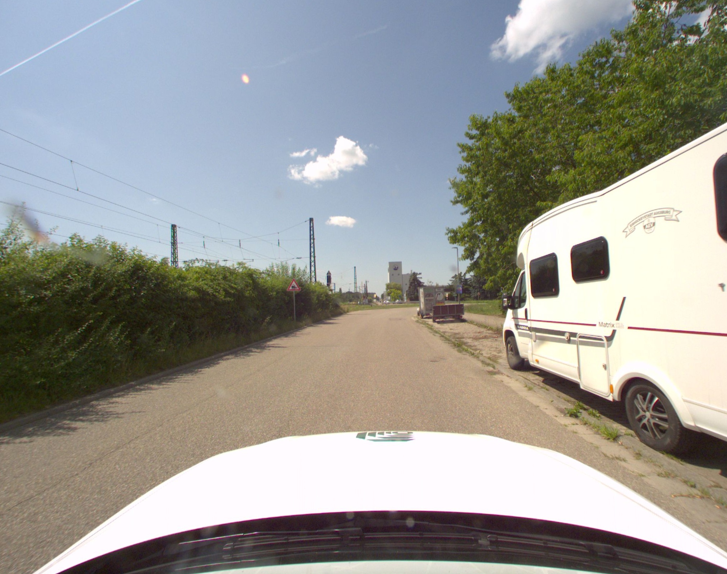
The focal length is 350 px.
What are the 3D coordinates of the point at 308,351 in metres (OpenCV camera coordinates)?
(-1.59, 1.90, 10.30)

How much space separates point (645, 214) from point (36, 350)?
878cm

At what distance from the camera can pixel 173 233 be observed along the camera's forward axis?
40.6m

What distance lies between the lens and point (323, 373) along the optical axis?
23.7 ft

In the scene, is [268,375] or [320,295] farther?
[320,295]

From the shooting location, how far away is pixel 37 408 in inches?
194

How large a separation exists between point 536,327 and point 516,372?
137 centimetres

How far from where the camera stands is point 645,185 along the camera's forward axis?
10.3 feet

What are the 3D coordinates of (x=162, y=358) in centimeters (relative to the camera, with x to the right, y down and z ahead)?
(-441, 157, 785)

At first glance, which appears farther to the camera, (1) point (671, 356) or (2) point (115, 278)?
(2) point (115, 278)

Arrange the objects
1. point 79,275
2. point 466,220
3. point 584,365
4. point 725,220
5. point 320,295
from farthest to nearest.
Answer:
1. point 320,295
2. point 466,220
3. point 79,275
4. point 584,365
5. point 725,220

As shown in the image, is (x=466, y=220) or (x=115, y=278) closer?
(x=115, y=278)

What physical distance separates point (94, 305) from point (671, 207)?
361 inches

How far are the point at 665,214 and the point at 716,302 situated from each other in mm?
880

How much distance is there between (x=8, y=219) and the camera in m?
5.53

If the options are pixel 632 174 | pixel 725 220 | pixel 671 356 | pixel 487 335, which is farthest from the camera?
pixel 487 335

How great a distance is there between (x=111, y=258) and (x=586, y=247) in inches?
376

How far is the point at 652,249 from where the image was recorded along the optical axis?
3082mm

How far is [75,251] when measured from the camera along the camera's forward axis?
690 cm

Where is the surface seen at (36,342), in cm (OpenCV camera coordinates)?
(-541, 91, 602)

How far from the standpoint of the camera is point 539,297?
17.8 ft

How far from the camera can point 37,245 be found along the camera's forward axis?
678 centimetres

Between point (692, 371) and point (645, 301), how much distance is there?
2.39 ft
